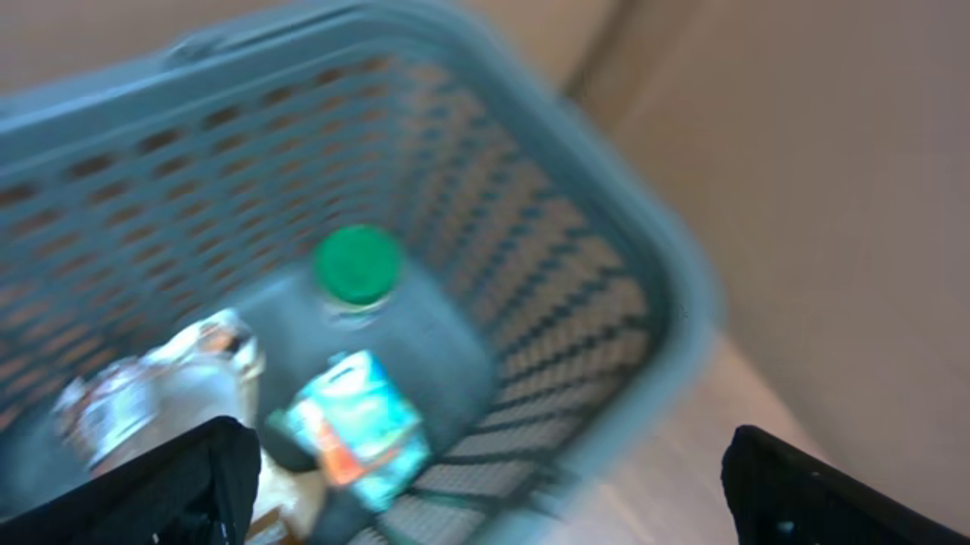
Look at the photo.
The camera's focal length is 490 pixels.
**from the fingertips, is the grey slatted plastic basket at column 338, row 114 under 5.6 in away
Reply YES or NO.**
NO

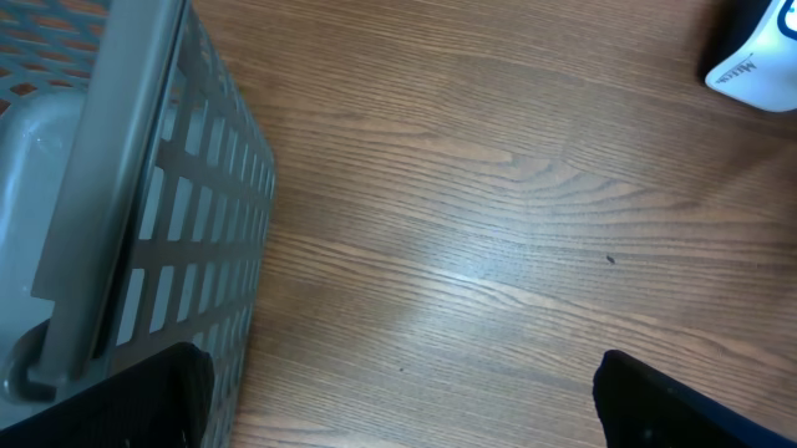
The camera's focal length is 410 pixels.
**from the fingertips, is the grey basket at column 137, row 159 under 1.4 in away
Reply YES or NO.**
NO

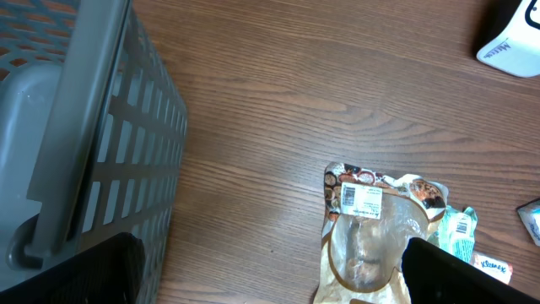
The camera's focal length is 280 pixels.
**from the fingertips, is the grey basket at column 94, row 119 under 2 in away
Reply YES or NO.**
NO

